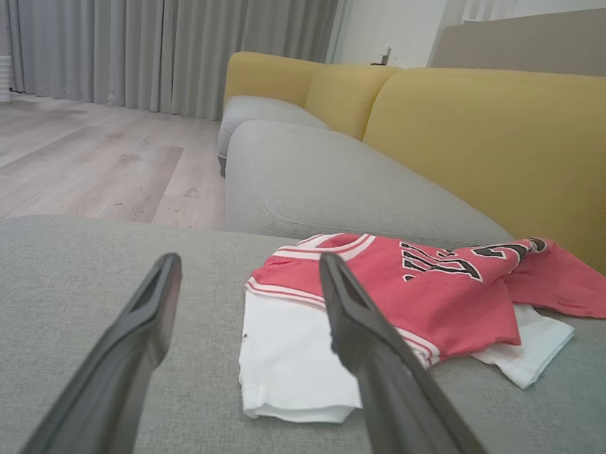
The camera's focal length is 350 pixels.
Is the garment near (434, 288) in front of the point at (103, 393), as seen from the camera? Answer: No
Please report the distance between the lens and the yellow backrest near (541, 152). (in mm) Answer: 805
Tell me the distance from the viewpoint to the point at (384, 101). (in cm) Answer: 154.4
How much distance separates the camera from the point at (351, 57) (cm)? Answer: 287.7
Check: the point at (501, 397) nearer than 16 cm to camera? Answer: No
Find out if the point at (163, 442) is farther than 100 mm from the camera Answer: Yes
